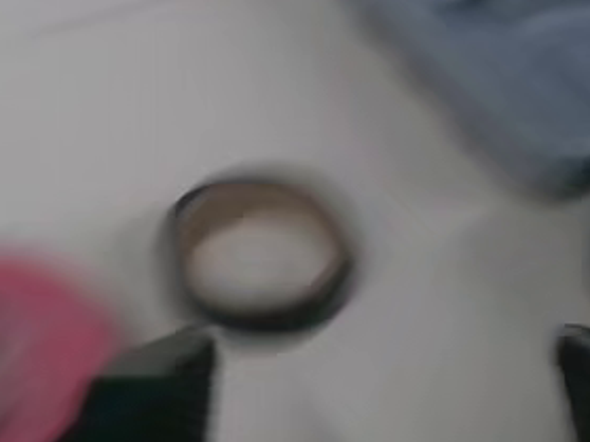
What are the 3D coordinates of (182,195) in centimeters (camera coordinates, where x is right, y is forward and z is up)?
(-2.7, 20.2, 0.6)

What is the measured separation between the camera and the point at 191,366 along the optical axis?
0.086 meters

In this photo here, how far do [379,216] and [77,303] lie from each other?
0.253 ft

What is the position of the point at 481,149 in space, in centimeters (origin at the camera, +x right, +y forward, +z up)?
(4.9, 22.2, 1.9)

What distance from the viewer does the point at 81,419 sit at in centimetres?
7.3

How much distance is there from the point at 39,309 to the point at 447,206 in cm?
10.1

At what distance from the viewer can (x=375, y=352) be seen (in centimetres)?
17.7

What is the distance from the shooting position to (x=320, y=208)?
0.203 meters

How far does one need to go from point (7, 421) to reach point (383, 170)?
11.3cm

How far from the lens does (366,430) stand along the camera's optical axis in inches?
6.37

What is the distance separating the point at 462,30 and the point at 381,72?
29mm

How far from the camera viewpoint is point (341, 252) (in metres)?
0.192

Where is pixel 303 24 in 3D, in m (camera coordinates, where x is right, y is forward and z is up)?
(0.003, 0.258, 0.059)

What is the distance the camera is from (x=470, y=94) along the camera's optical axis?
0.221 m

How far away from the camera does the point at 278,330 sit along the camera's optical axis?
0.179 metres

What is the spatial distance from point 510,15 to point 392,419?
0.146 metres

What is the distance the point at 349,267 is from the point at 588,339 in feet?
0.326

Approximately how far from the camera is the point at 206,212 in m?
0.201
